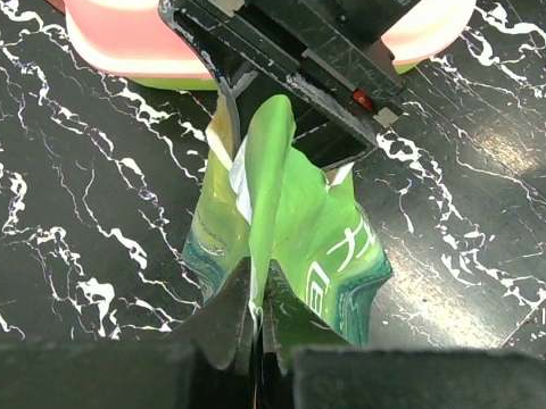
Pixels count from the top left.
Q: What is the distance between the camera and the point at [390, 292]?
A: 39.4 cm
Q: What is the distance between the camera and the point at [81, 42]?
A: 38.1 cm
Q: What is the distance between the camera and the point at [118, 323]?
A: 41.4 cm
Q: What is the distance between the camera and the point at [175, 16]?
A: 13.9 cm
